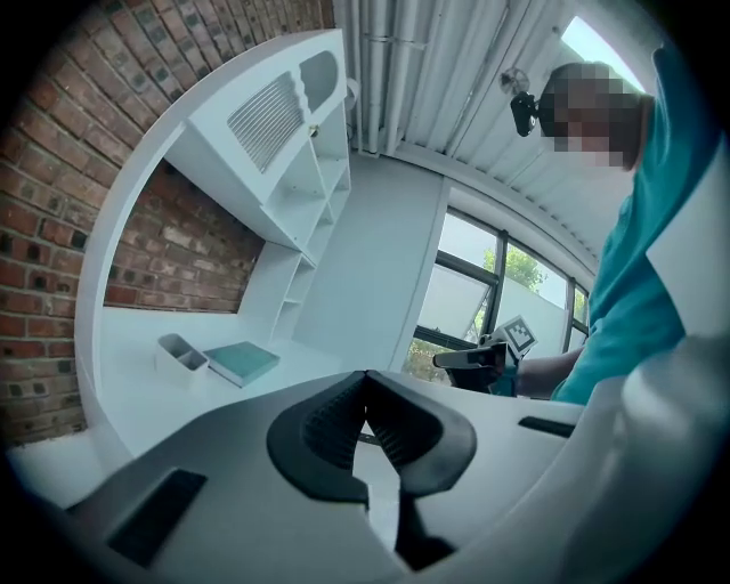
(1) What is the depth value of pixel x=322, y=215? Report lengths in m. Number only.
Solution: 1.043
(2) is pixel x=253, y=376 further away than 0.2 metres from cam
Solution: Yes
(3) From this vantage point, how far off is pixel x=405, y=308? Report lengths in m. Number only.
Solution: 1.396
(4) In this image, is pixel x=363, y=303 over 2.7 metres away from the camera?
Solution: No
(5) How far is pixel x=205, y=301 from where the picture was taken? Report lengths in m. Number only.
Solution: 0.627
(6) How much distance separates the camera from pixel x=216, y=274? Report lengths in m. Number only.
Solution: 0.649
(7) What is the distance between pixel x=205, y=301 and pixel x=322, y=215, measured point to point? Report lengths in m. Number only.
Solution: 0.819
